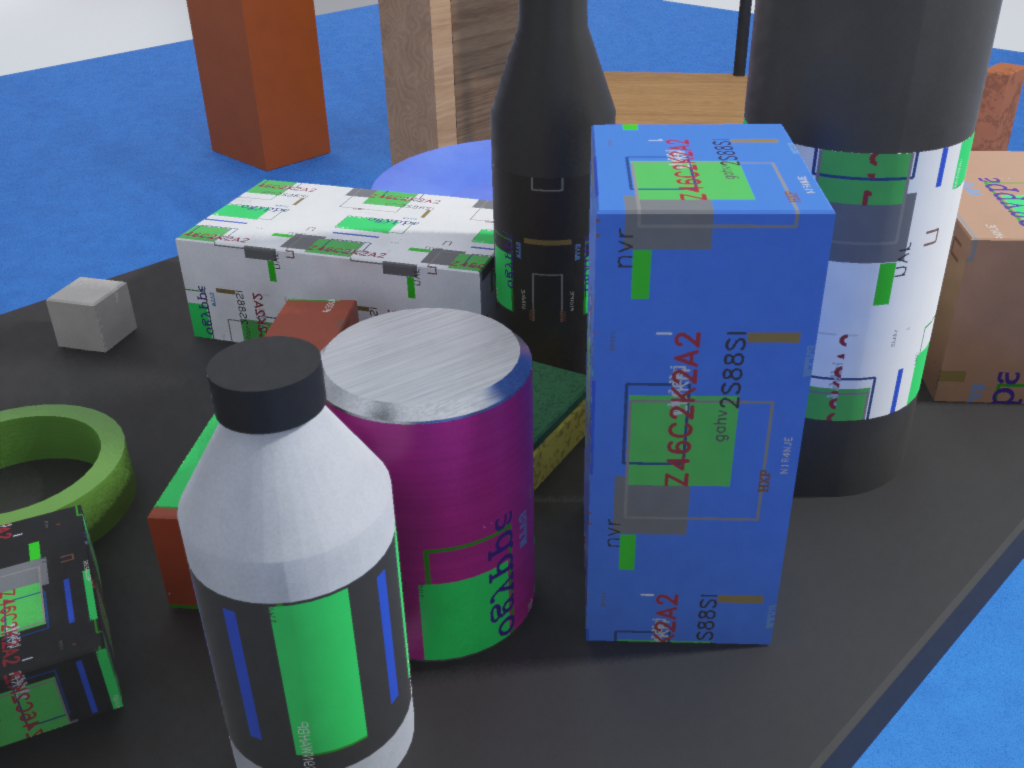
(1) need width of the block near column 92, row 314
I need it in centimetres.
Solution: 4.3 cm wide.
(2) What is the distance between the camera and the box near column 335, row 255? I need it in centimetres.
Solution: Maybe 53.3 cm.
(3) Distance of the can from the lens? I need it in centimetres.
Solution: It's roughly 32.1 cm from the lens.
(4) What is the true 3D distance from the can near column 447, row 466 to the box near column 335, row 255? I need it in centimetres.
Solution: I get 24.3 cm.
